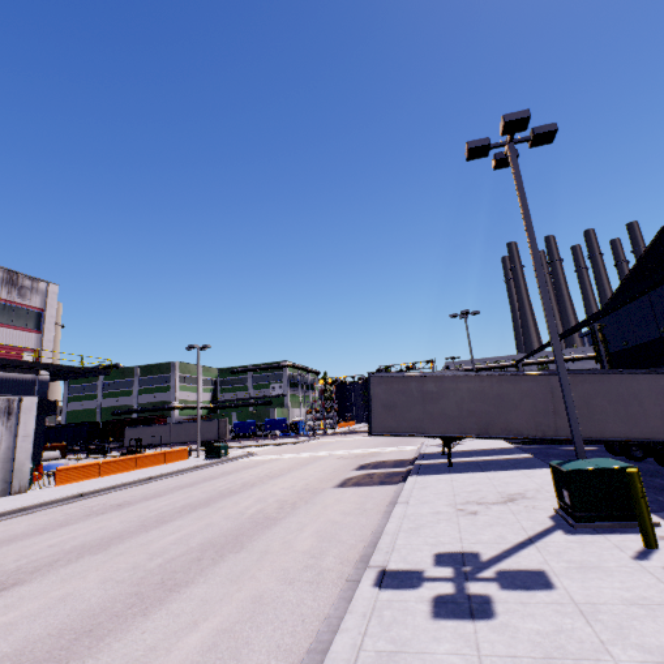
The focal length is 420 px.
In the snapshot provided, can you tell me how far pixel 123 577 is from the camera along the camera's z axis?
28.7 feet

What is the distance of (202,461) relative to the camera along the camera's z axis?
109 ft

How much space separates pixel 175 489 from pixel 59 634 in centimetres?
1492

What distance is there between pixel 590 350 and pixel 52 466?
78.5 metres

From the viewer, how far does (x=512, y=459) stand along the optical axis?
62.4ft

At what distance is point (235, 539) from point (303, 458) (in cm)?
2082

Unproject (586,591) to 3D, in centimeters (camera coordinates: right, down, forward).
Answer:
(334, 339, 577)

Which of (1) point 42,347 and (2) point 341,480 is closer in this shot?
(2) point 341,480

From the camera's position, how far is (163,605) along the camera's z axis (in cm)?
717

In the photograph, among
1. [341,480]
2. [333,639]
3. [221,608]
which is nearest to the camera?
[333,639]

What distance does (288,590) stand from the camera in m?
7.38

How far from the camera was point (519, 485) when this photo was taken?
43.0ft

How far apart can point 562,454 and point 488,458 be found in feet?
24.6

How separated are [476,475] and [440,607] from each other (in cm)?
1083

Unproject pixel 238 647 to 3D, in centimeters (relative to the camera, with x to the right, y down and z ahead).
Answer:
(-121, 402, 567)

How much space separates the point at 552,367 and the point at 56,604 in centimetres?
8072

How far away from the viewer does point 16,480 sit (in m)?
21.7

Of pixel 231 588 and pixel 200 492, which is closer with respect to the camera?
pixel 231 588

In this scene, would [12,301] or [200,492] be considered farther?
[12,301]

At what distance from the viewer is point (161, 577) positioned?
8559 millimetres

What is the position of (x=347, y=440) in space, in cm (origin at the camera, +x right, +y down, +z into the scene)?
(182, 1241, 4959)

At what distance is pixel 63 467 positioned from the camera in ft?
80.3

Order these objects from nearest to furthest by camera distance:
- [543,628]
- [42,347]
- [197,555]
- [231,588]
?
[543,628]
[231,588]
[197,555]
[42,347]
